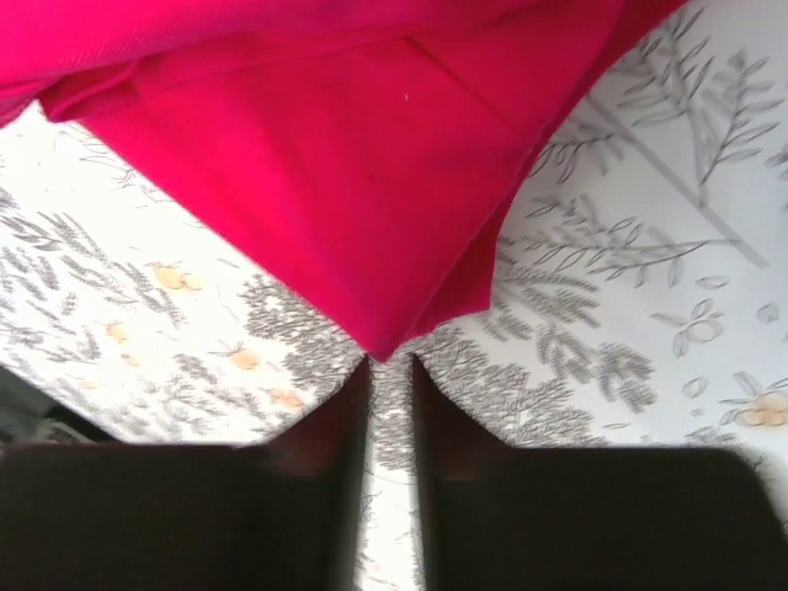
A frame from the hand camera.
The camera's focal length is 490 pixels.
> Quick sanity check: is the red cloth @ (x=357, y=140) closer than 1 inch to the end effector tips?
no
